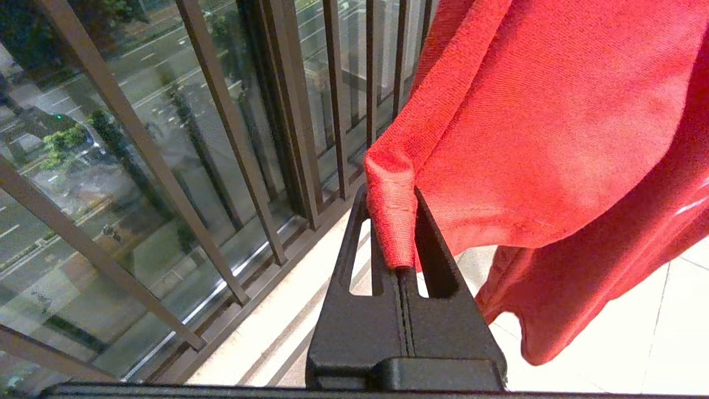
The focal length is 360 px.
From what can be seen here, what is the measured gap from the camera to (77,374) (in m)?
0.571

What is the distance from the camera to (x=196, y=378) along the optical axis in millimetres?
792

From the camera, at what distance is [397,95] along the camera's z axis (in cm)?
110.2
